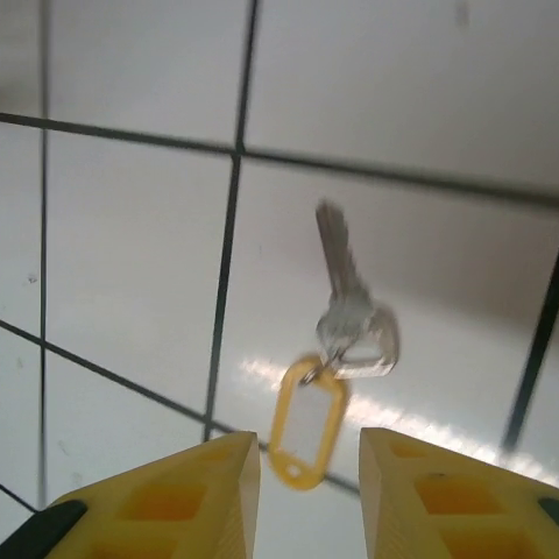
If the camera rolled a full turn around its lens axis, which side of the image would the white floor tile seen at x=126, y=233 be on, left or right?
A) left B) right
Answer:
A
For someone opposite the camera, to bring the white floor tile seen at x=126, y=233 closer to the keys seen at x=345, y=318, should I say move it to your left or right?
A) right B) left
Answer:
B
